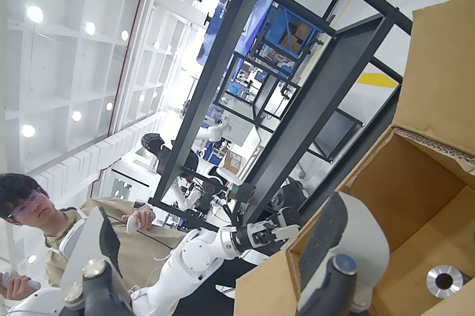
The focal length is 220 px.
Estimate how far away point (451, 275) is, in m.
0.22
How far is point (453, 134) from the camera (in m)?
0.16
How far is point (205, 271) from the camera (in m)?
0.52
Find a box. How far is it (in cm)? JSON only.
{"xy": [438, 176], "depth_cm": 27.6}
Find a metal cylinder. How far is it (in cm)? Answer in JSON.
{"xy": [444, 280], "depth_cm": 23.0}
